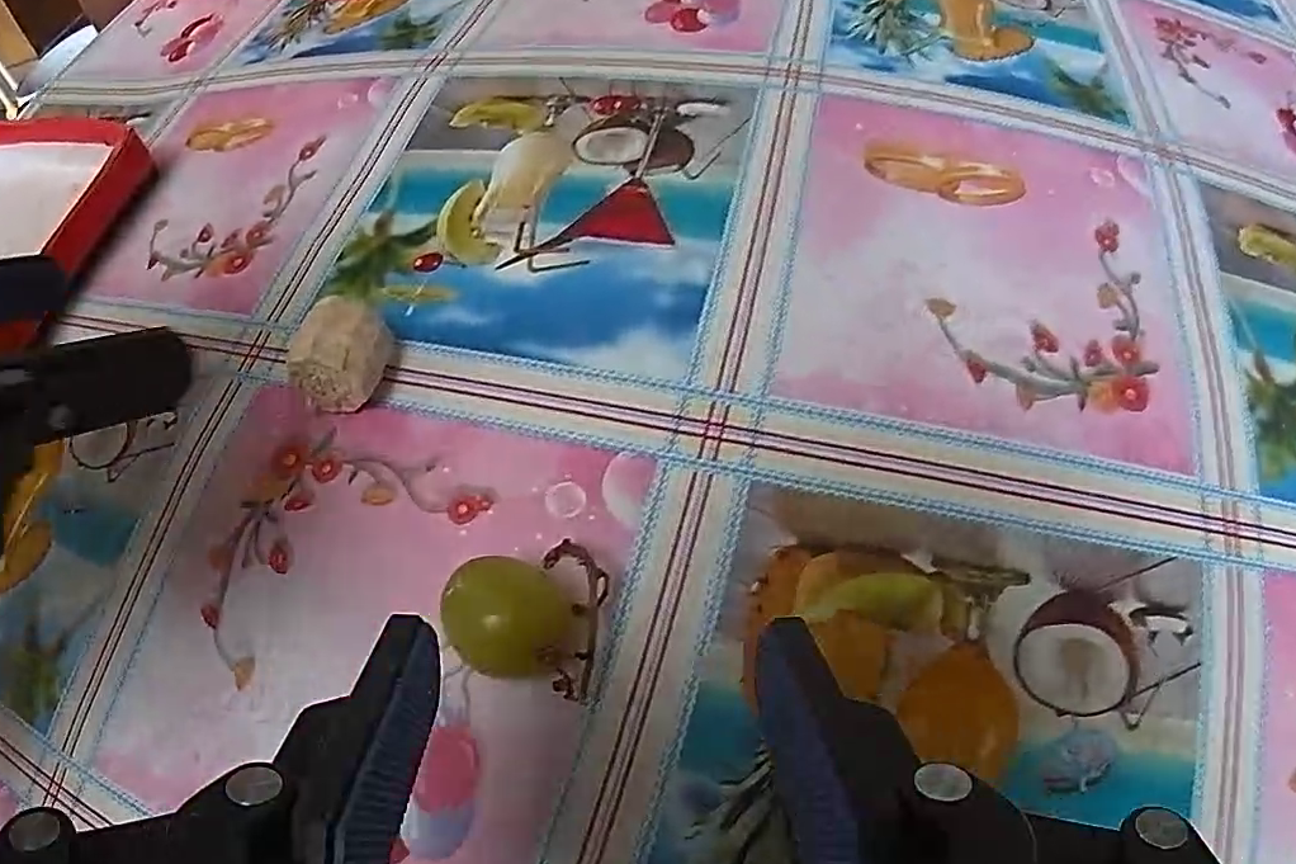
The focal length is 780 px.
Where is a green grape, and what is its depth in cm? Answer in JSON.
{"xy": [505, 610], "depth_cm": 15.5}
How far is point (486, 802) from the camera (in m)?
0.153
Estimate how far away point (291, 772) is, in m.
0.076
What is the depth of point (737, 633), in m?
0.165
